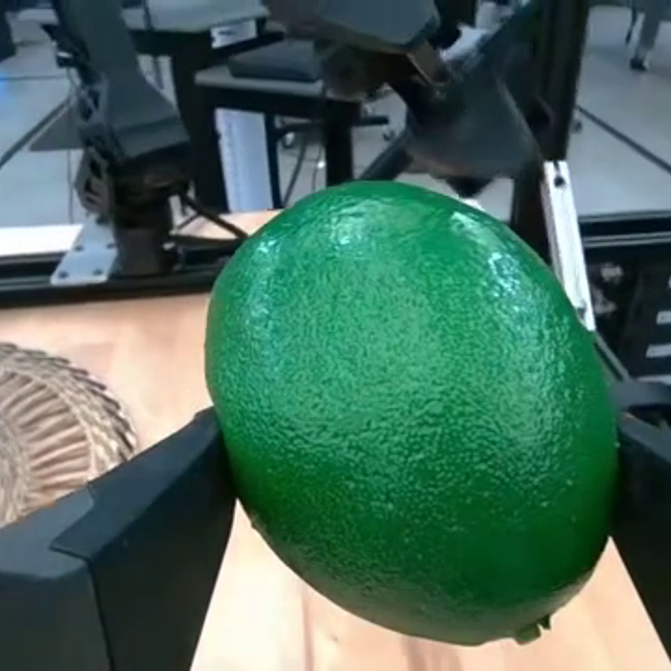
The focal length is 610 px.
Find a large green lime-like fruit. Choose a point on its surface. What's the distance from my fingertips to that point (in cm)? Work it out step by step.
Where the fingertips would meet: pixel (414, 447), depth ≈ 11.0 cm
Large green lime-like fruit: pixel (405, 371), depth ≈ 8.3 cm
Ahead = object depth - fingertip depth = 8.3 - 11.0 = -2.7 cm
Right of the fingertips ≈ -0.4 cm
Down from the fingertips ≈ -1.5 cm
Distance = √(ahead² + right² + down²) = √((-2.7)² + (-0.4)² + (-1.5)²) = 3.1 cm
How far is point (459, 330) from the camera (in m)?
0.085
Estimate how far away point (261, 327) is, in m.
0.092
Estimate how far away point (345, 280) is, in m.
0.089
